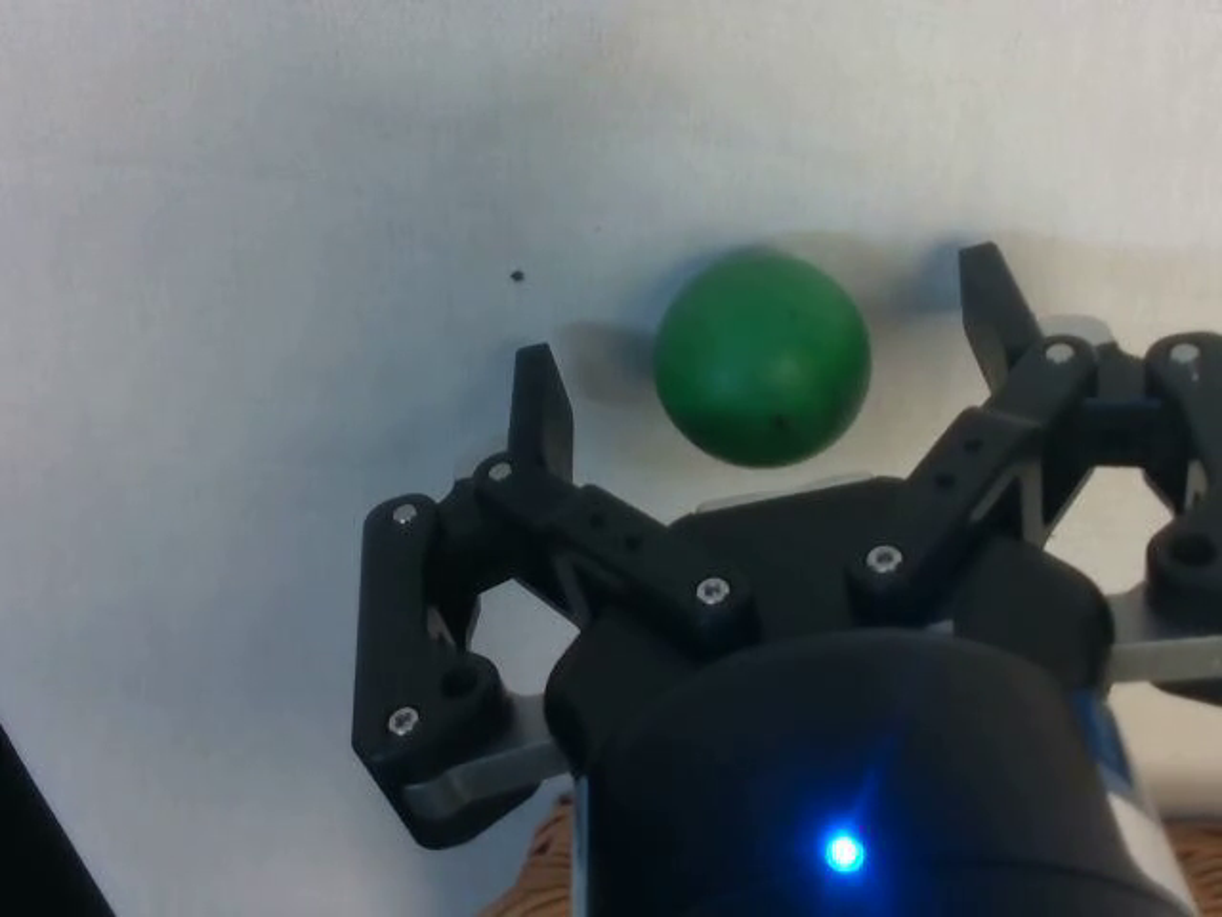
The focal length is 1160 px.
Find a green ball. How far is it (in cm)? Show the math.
Location: (760, 352)
Edges: (686, 437), (838, 285)
Apparent size = sqrt((838 - 686)^2 + (437 - 285)^2) = 215 px
True size ≈ 4.1 cm
Distance from the camera = focal length * true size / apparent size = 1160 * 4.1 / 215 = 22.1 cm
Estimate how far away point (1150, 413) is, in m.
0.173
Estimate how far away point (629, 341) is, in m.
0.260
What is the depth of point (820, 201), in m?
0.236
